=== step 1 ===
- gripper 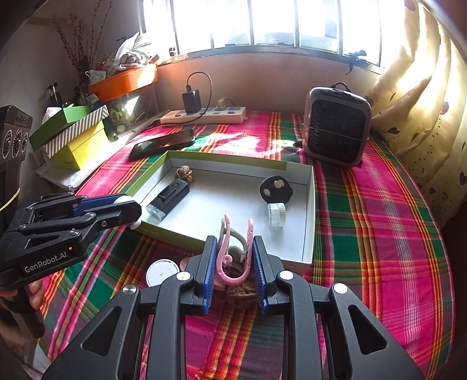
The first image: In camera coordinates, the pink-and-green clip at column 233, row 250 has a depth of 12 cm.
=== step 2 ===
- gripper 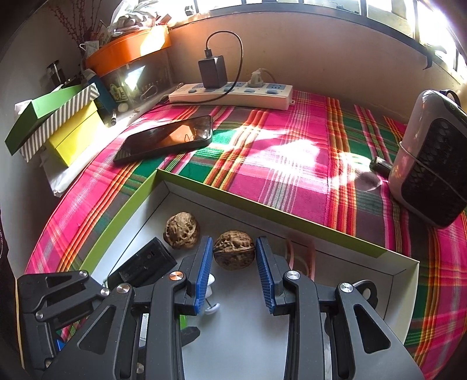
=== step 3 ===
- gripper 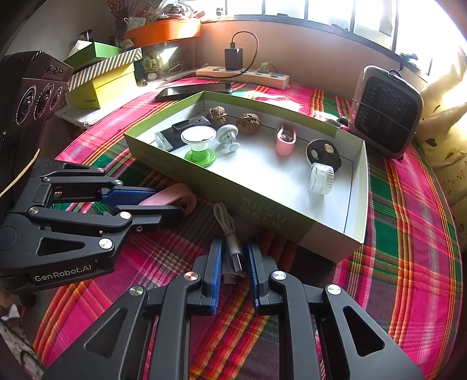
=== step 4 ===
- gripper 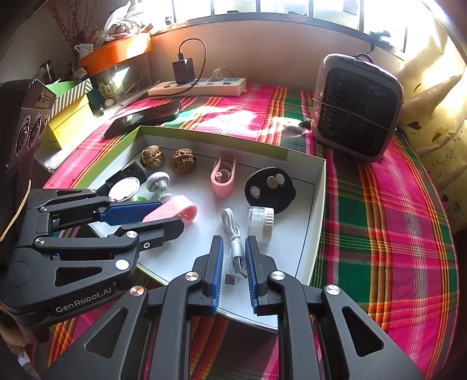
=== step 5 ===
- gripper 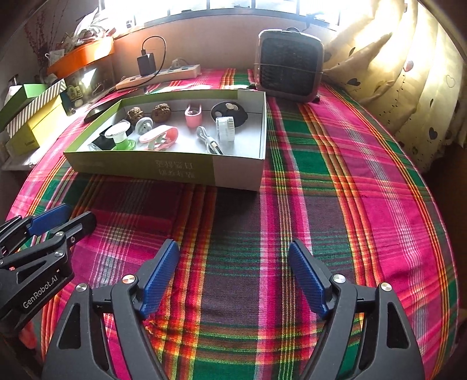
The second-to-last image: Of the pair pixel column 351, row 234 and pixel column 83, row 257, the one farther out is pixel column 351, row 234.
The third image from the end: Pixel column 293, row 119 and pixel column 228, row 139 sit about 9 cm from each other.
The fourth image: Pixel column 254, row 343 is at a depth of 9 cm.
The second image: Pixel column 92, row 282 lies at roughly 9 cm from the camera.
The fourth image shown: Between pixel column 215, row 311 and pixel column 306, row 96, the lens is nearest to pixel column 215, row 311.
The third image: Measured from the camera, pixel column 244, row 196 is 12 cm away.
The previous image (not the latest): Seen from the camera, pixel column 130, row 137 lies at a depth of 21 cm.
